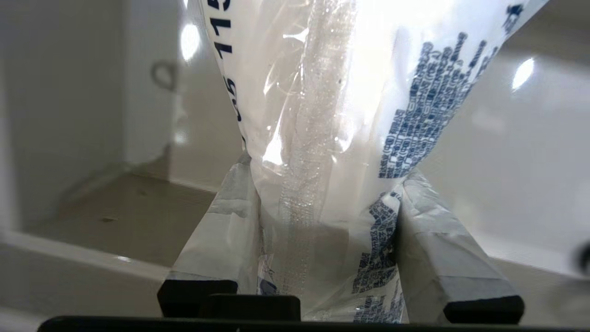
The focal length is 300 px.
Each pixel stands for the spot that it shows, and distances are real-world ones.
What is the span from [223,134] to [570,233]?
18.30 inches

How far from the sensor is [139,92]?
0.365 metres

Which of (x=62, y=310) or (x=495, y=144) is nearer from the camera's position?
(x=62, y=310)

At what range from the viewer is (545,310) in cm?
33.2

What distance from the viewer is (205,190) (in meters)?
0.396

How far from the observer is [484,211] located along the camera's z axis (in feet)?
1.276

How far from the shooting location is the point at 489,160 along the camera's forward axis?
0.369 m

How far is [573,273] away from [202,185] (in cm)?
51.2

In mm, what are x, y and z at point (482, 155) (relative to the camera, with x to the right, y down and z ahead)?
(232, -19, 368)

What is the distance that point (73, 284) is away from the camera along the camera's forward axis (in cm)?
24.0

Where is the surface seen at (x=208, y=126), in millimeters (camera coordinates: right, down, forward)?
(-108, -55, 370)

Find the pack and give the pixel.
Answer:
(323,92)

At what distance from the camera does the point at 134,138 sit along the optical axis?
1.253 feet

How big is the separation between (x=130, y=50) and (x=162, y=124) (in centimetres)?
9.2

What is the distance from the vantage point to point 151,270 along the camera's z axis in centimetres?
25.9

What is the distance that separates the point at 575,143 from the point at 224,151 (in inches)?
16.74

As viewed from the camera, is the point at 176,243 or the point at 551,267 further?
the point at 551,267
